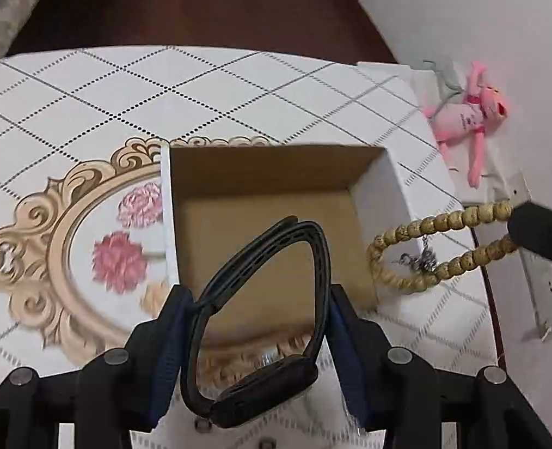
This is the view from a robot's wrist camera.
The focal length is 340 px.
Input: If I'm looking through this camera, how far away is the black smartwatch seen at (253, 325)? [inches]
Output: around 9.8 inches
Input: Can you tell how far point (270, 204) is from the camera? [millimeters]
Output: around 289 millimeters
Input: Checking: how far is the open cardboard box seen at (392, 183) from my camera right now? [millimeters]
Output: around 261 millimeters
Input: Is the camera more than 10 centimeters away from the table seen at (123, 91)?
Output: yes
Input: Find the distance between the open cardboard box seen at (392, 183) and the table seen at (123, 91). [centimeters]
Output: around 26.9 centimeters
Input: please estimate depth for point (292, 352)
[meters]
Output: around 0.250 meters
